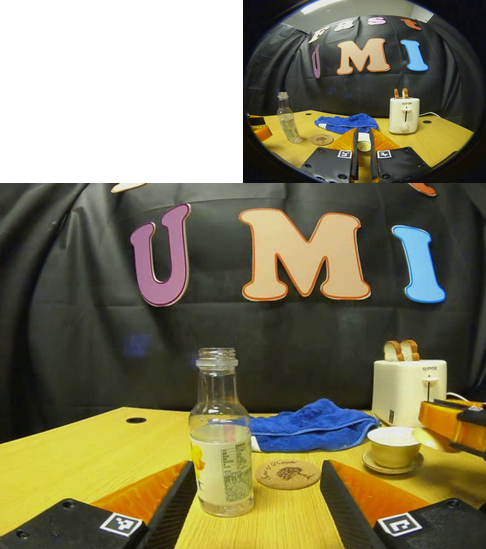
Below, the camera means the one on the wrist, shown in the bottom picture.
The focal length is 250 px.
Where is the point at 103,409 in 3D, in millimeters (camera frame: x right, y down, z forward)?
(-444, 157, 685)

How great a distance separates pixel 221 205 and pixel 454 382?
90.2 cm

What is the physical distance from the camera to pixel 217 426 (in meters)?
0.207

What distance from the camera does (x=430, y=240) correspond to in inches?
20.11

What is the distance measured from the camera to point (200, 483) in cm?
21.9

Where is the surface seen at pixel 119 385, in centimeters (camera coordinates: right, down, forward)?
(-37.1, 6.8, 67.5)

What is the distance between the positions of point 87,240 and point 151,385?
0.623 metres

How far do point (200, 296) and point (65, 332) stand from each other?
488 mm

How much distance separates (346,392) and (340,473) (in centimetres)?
52.9

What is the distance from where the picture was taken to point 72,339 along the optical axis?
658mm

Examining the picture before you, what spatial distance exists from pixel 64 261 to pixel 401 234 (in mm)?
1123

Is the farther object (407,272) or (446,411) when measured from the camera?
(407,272)

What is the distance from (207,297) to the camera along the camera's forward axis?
609 millimetres

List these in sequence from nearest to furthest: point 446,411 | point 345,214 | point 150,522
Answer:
point 150,522 < point 446,411 < point 345,214

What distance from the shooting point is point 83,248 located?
24.77 inches

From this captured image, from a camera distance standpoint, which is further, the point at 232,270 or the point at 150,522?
the point at 232,270

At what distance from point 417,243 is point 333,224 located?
283mm

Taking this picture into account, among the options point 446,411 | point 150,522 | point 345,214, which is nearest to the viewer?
point 150,522

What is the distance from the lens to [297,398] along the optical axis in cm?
62.4

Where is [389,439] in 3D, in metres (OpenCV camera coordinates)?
(0.200, 0.117, 0.282)

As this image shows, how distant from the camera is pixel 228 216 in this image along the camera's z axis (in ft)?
1.886

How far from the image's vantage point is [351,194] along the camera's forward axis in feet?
1.749

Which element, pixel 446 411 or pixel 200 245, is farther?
pixel 200 245
